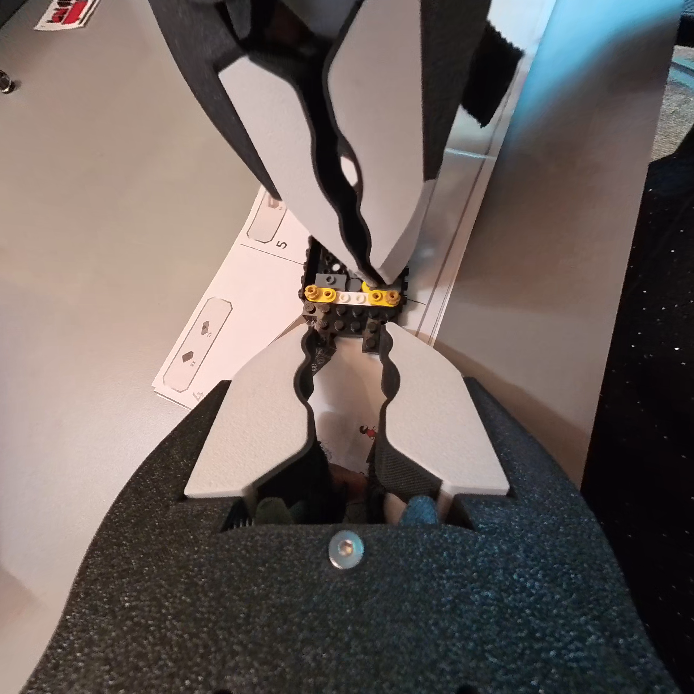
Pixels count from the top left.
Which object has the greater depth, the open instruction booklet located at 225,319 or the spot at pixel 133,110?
the spot at pixel 133,110
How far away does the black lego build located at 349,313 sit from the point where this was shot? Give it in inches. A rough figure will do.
roughly 6 in
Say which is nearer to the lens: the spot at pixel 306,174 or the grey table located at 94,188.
the spot at pixel 306,174
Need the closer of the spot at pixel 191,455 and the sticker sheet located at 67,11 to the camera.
the spot at pixel 191,455
